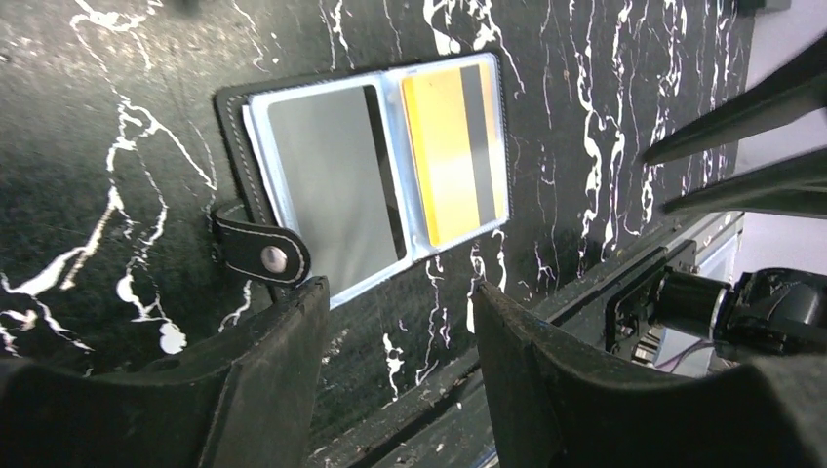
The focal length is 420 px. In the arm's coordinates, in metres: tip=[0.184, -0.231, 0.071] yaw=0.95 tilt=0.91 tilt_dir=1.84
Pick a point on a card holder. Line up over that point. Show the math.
Card holder: pixel (372, 146)
Where the gripper would land: (329, 259)
Offset right in the image ≈ 0.023 m
Offset up in the image ≈ 0.048 m
Image right, in the arm's axes = (cos(yaw), sin(yaw)) = (cos(0.95), sin(0.95)) = (0.582, 0.813)
Image up, in the arm's axes = (-sin(yaw), cos(yaw)) = (-0.813, 0.582)
Move = offset right × image right + offset up × image up = 0.023 × (0.582, 0.813) + 0.048 × (-0.813, 0.582) = (-0.026, 0.047) m
New position = tip + move = (0.184, -0.231) + (-0.026, 0.047) = (0.158, -0.184) m
Distance to move = √((-0.026)² + 0.047²) = 0.054 m
Lined up before moving (within 0.02 m)? 0.054 ≥ 0.02, so no
